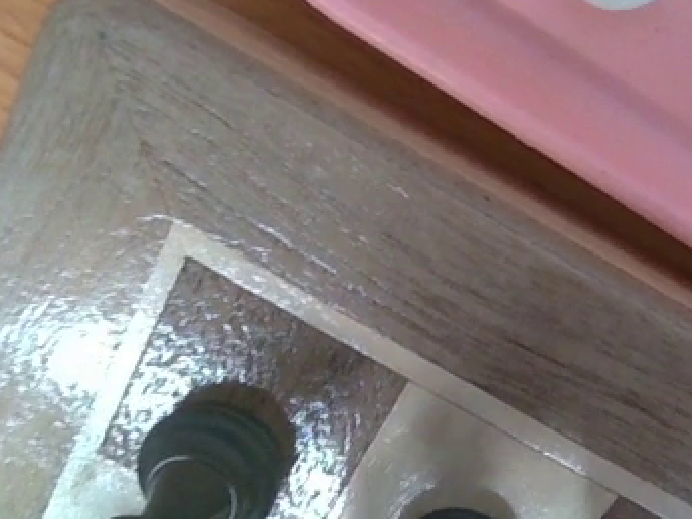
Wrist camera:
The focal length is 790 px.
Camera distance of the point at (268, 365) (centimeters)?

9.7 cm.

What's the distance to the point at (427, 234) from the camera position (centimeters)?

8.8 cm.

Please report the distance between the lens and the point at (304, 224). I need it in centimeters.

9.2 cm.

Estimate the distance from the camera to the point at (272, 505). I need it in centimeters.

9.9 cm.

